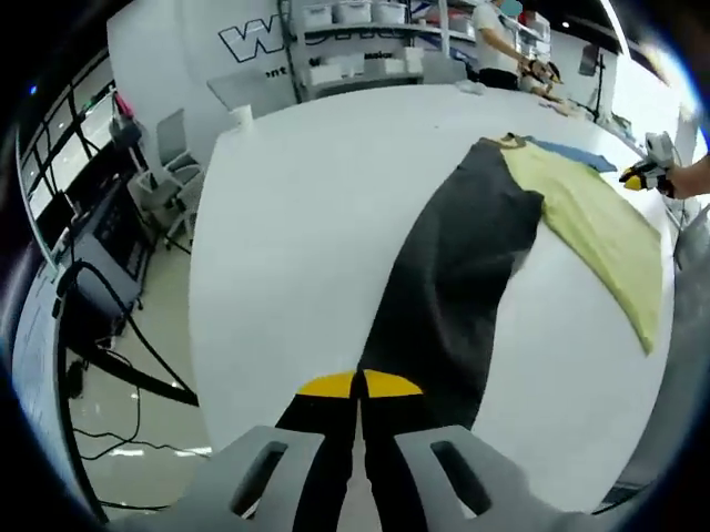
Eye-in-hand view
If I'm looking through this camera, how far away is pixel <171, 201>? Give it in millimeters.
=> 1322mm
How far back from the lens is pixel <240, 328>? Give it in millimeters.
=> 182mm
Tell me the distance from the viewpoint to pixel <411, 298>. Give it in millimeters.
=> 172mm
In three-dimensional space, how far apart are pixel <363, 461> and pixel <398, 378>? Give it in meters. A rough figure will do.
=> 0.08m
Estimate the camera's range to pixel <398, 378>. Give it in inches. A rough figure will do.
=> 4in
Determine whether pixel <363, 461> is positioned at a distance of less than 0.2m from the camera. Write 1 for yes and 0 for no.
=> 1
